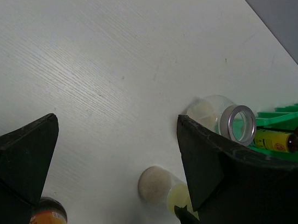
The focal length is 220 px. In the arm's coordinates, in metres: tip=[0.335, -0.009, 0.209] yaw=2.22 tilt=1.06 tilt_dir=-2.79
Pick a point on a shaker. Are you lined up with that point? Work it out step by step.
Shaker: pixel (158, 186)
Going straight down, the gripper lands at: (61, 117)
Gap right in the image ≈ 0.149 m
Gap up in the image ≈ -0.110 m
Image right, in the arm's axes = (cos(yaw), sin(yaw)) = (cos(2.22), sin(2.22)) = (-0.605, 0.797)
Image up, in the arm's axes = (-sin(yaw), cos(yaw)) = (-0.797, -0.605)
Move = gap right × image right + gap up × image up = 0.149 × (-0.605, 0.797) + (-0.110) × (-0.797, -0.605) = (-0.002, 0.185) m
Target = tip + move = (0.335, -0.009) + (-0.002, 0.185) = (0.333, 0.176) m
Distance to move = √((-0.002)² + 0.185²) = 0.185 m
Lined up (within 0.02 m)? 0.185 ≥ 0.02, so no
